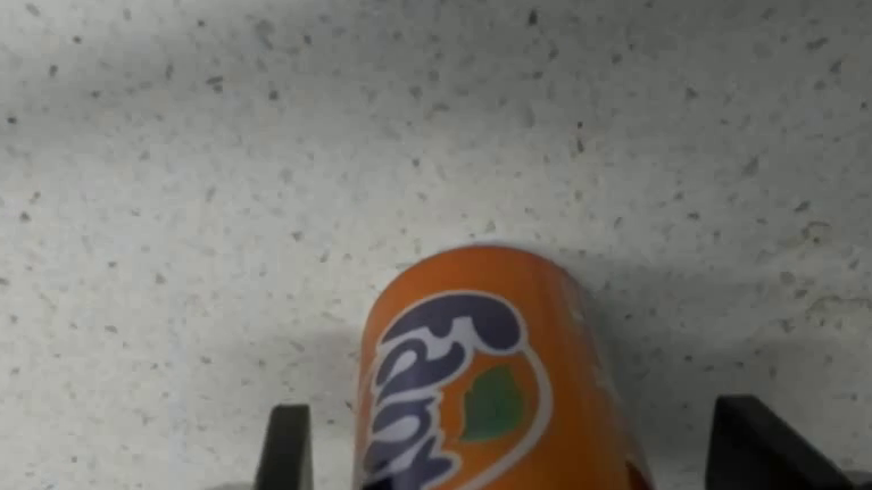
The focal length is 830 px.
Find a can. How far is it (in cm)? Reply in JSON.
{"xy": [491, 445], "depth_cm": 14.0}
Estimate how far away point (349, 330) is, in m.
0.20
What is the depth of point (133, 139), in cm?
18.0
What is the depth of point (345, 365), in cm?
21.2
